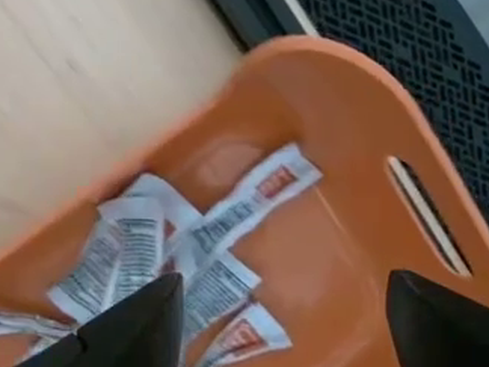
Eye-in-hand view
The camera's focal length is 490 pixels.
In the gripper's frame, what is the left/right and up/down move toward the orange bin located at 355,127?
0.025 m to the right, 0.027 m up
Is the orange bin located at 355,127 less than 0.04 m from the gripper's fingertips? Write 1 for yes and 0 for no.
0
